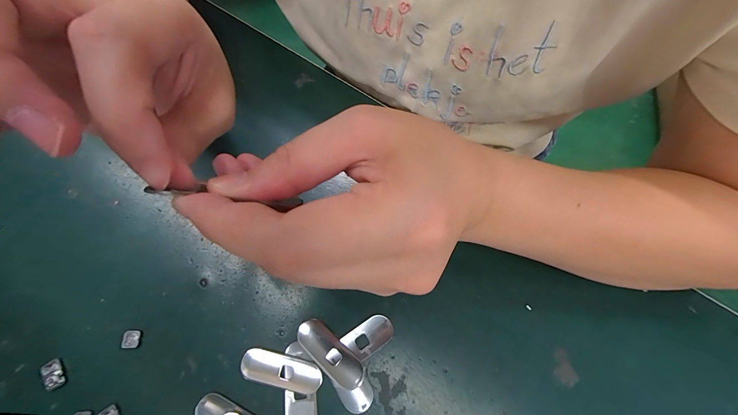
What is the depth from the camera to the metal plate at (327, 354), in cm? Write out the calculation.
Opposite edges: (301, 323), (359, 385)
Real size across the line of sight ≈ 5.4 cm
Apparent size = √((359 - 301)² + (385 - 323)²) = 85 px
Focal length ≈ 310 px
Distance = focal length × real size / apparent size = 310 × 5.4 / 85 = 19.7 cm
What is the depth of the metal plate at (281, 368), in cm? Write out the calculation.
Opposite edges: (241, 360), (322, 382)
Real size across the line of sight ≈ 5.2 cm
Apparent size = √((322 - 241)² + (382 - 360)²) = 84 px
Distance = focal length × real size / apparent size = 310 × 5.2 / 84 = 19.2 cm
